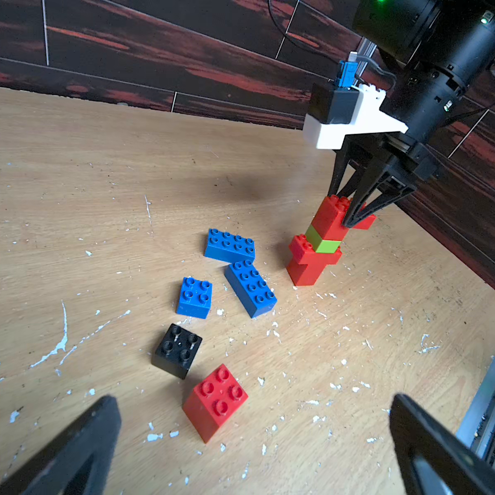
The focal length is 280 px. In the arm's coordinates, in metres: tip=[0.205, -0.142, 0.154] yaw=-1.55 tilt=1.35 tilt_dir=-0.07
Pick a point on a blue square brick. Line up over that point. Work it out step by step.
Blue square brick: pixel (194, 296)
Spot straight below the gripper: below the picture
Error right in the picture ≈ -0.008 m
Error up in the picture ≈ 0.145 m
Picture right, in the arm's axes = (cos(yaw), sin(yaw)) = (cos(-1.55), sin(-1.55)) = (0.021, -1.000)
Picture up, in the arm's axes = (-sin(yaw), cos(yaw)) = (1.000, 0.021)
Move = error right × picture right + error up × picture up = -0.008 × (0.021, -1.000) + 0.145 × (1.000, 0.021) = (0.145, 0.011) m
Goal = tip + move = (0.205, -0.142) + (0.145, 0.011) = (0.350, -0.131) m
Length of the move = √(0.145² + 0.011²) = 0.145 m
Lined up to begin with (within 0.02 m)? 0.145 ≥ 0.02, so no
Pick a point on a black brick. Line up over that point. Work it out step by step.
Black brick: pixel (177, 350)
Spot straight below the gripper: below the picture
Error right in the picture ≈ -0.014 m
Error up in the picture ≈ 0.090 m
Picture right, in the arm's axes = (cos(yaw), sin(yaw)) = (cos(-1.55), sin(-1.55)) = (0.021, -1.000)
Picture up, in the arm's axes = (-sin(yaw), cos(yaw)) = (1.000, 0.021)
Move = error right × picture right + error up × picture up = -0.014 × (0.021, -1.000) + 0.090 × (1.000, 0.021) = (0.090, 0.016) m
Goal = tip + move = (0.205, -0.142) + (0.090, 0.016) = (0.295, -0.126) m
Length of the move = √(0.090² + 0.016²) = 0.091 m
Lined up to begin with (within 0.02 m)? 0.091 ≥ 0.02, so no
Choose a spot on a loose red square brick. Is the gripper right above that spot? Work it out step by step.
Loose red square brick: pixel (215, 400)
Spot straight below the gripper: below the picture
Error right in the picture ≈ 0.018 m
Error up in the picture ≈ 0.049 m
Picture right, in the arm's axes = (cos(yaw), sin(yaw)) = (cos(-1.55), sin(-1.55)) = (0.021, -1.000)
Picture up, in the arm's axes = (-sin(yaw), cos(yaw)) = (1.000, 0.021)
Move = error right × picture right + error up × picture up = 0.018 × (0.021, -1.000) + 0.049 × (1.000, 0.021) = (0.049, -0.017) m
Goal = tip + move = (0.205, -0.142) + (0.049, -0.017) = (0.254, -0.159) m
Length of the move = √(0.049² + (-0.017)²) = 0.052 m
Lined up (within 0.02 m)? 0.052 ≥ 0.02, so no
